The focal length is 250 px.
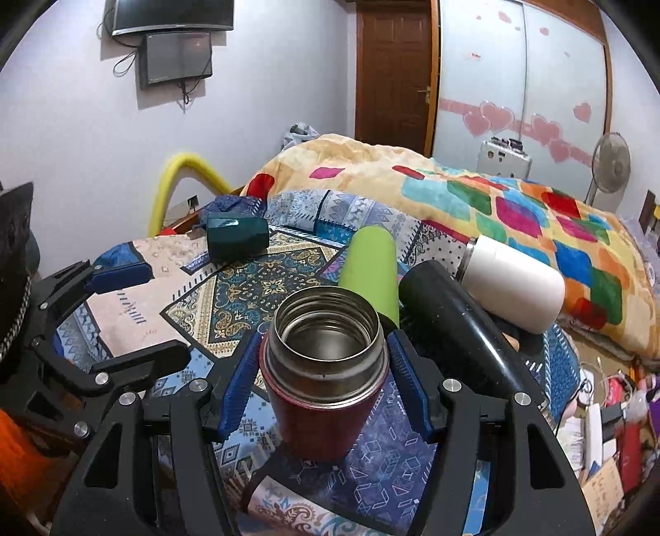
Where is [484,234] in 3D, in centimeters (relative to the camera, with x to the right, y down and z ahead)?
(37.1, -9.0, 49.4)

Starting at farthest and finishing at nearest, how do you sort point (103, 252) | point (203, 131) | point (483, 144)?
point (483, 144), point (203, 131), point (103, 252)

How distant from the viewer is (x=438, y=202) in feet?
1.746

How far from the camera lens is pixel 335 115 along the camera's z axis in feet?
7.451

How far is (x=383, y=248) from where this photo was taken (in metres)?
0.277

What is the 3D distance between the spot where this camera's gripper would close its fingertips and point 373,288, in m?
0.101

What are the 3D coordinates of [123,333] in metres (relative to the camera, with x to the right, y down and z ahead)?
(-0.244, 0.073, 0.237)

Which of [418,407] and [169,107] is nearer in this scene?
[418,407]

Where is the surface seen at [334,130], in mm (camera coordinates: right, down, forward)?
(126, -1478, 2350)

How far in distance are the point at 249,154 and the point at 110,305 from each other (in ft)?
4.936

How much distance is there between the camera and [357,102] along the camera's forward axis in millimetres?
2338

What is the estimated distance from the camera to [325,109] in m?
2.067

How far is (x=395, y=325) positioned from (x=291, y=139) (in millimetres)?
1809

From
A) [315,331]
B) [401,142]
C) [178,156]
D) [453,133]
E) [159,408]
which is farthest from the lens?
[401,142]

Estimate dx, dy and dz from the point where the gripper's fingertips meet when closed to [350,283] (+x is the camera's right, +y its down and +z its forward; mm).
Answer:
(24, -28, 101)

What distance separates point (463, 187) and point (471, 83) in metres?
1.523

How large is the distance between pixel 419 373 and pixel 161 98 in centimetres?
142.1

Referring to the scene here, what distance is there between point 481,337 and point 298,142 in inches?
71.46

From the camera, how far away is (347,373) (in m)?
0.090

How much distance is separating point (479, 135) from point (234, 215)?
1999 millimetres

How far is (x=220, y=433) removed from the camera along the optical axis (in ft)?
0.194

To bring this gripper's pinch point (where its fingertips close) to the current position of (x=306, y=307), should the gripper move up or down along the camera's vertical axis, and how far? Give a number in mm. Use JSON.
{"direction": "up", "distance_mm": 20}

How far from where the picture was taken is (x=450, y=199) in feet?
1.785

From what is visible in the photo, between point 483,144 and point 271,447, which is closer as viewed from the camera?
point 271,447

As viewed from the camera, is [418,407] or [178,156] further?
[178,156]

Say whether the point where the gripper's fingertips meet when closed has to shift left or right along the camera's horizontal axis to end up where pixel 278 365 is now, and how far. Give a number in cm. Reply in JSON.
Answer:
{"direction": "left", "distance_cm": 1.9}

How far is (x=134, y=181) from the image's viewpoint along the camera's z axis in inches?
35.85
